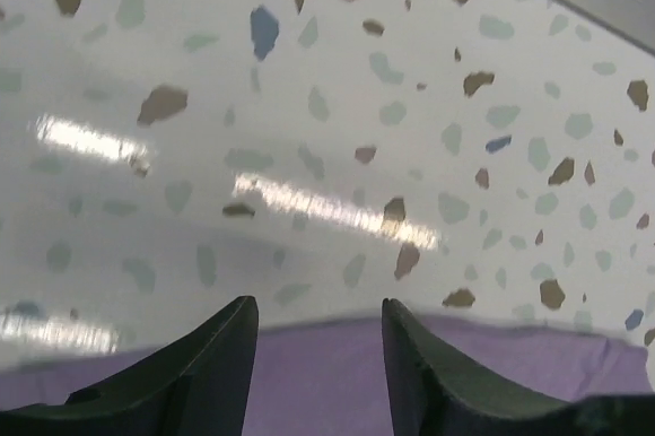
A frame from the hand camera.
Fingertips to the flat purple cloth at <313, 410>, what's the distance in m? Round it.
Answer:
0.10
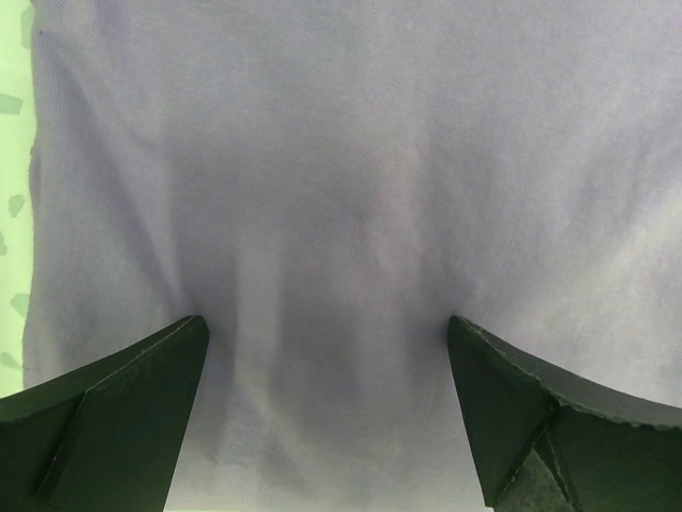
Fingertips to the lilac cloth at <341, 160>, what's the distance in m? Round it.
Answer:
0.06
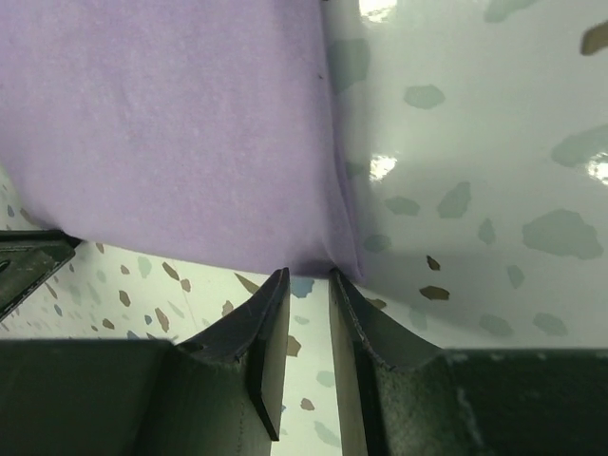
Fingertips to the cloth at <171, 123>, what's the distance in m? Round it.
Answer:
0.09
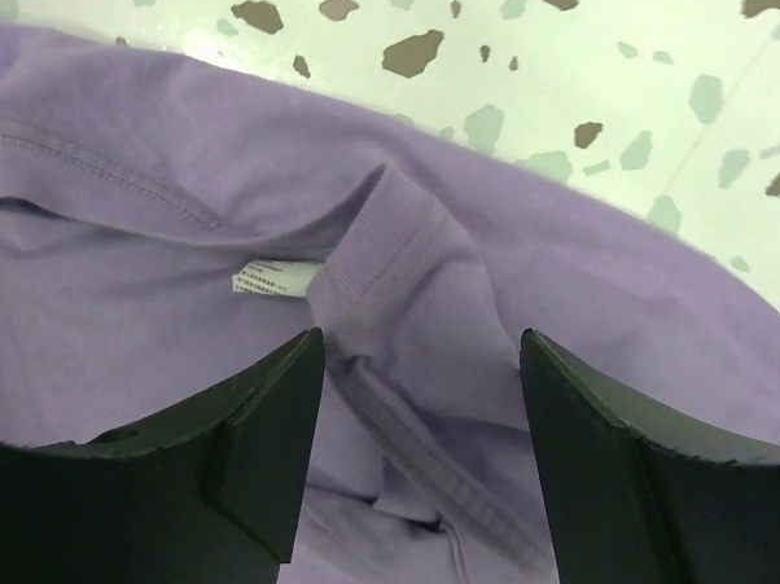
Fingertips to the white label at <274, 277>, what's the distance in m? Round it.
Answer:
0.06
